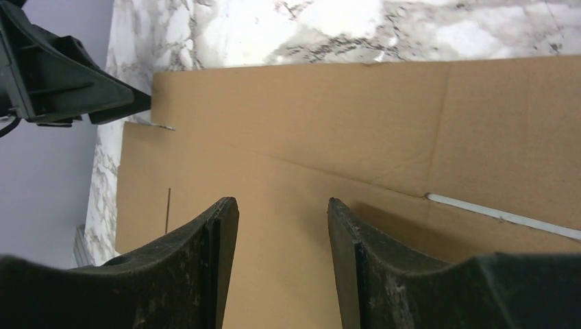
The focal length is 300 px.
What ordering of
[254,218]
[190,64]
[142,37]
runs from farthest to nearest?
[142,37]
[190,64]
[254,218]

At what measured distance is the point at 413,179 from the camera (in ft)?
0.447

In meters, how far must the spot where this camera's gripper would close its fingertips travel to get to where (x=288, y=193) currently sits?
0.043

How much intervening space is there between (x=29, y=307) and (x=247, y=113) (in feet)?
0.639

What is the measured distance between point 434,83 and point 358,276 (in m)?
0.095

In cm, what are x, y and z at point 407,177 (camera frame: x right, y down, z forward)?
(5.3, 0.5, 13.8)

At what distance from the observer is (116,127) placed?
0.455 meters

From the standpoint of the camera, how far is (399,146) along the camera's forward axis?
0.463ft

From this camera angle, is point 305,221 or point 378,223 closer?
point 378,223

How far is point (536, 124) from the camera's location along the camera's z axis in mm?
106

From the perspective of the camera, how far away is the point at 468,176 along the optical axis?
121 millimetres

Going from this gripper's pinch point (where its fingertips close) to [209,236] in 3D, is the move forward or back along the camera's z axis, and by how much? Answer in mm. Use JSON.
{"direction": "back", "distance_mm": 50}

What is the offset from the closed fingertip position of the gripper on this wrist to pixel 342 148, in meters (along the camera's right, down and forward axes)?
(0.033, -0.029, 0.015)

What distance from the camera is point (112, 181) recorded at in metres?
0.471

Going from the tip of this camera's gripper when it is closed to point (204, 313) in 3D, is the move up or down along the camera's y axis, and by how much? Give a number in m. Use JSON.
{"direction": "down", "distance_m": 0.028}

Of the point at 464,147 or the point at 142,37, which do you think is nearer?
the point at 464,147

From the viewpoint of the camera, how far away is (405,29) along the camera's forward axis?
0.140 meters

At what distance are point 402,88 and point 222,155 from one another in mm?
155

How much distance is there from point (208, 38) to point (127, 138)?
195 millimetres

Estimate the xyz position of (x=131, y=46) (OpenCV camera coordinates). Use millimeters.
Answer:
(-225, -169, 413)

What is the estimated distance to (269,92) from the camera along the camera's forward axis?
0.676 ft

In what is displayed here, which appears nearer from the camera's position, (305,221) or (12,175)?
(305,221)

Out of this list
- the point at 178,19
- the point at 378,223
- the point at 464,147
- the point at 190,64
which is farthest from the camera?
the point at 178,19

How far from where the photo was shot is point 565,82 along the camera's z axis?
0.330ft

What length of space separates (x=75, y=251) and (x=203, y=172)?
0.578 meters

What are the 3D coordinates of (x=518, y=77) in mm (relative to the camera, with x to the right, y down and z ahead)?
(84, -33, 110)

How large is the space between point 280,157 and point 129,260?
0.133 metres
